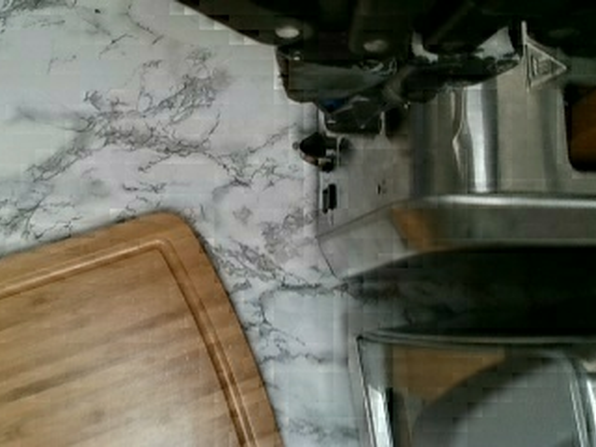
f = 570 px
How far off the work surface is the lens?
It's 40.0 cm up.

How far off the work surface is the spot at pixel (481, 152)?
Its height is 18.0 cm.

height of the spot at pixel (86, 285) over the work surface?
It's 1.7 cm up.

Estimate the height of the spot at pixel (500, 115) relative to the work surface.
Its height is 18.3 cm.

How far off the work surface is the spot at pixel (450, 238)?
It's 16.7 cm up.

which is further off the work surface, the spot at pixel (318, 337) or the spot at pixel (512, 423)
The spot at pixel (512, 423) is higher.

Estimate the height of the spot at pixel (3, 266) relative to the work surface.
It's 1.7 cm up.

